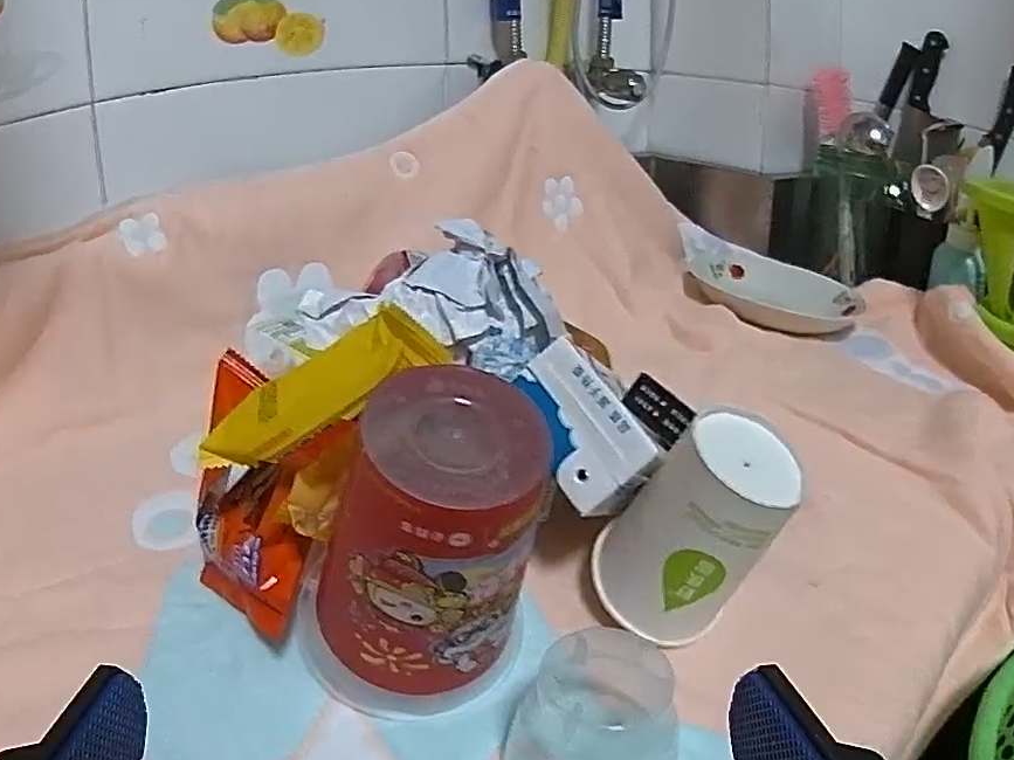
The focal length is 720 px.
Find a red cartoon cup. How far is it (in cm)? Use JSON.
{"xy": [443, 497], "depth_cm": 19.1}
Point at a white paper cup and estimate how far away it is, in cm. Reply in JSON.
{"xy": [670, 560], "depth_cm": 26.6}
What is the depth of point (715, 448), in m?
0.255
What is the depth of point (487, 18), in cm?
59.7
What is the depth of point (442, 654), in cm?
24.0
